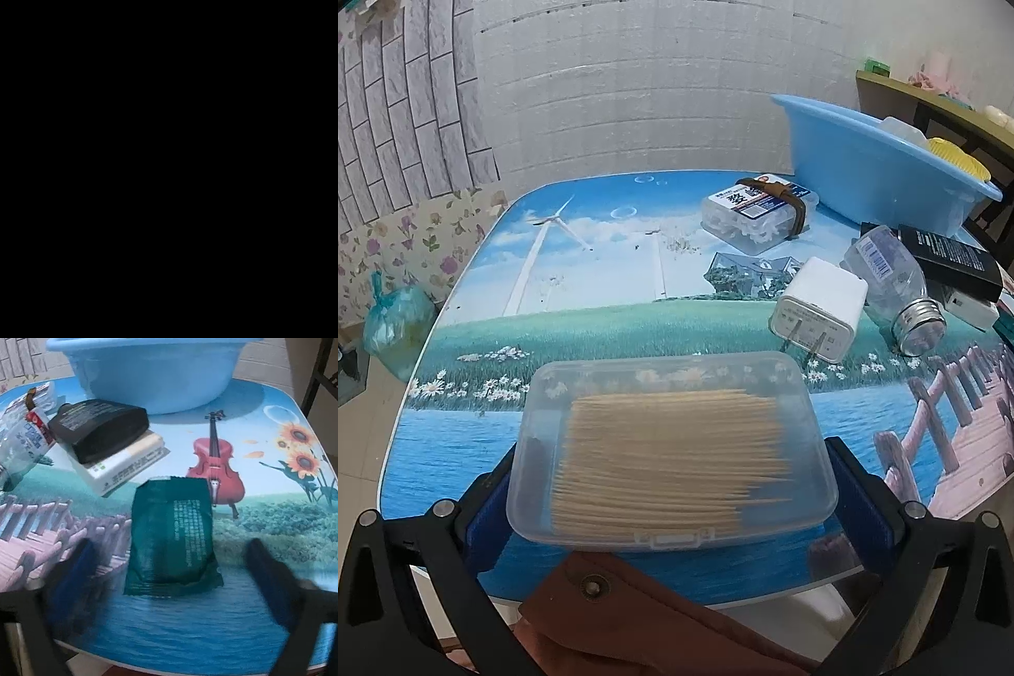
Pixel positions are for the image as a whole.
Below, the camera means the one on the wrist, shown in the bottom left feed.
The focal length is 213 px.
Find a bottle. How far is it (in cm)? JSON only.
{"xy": [17, 449], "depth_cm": 15.2}
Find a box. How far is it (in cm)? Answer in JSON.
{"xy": [126, 465], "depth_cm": 14.7}
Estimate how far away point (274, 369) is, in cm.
63.9
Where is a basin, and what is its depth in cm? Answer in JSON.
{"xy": [152, 362], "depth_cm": 15.2}
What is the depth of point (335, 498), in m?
0.144
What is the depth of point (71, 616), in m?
0.092
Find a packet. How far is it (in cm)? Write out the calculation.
Pixel: (173, 543)
Opposite edges: (131, 537), (212, 537)
Apparent size = 212 - 131 = 81 px
Real size: about 4.7 cm
Depth = focal length * real size / apparent size = 213 * 4.7 / 81 = 12.4 cm
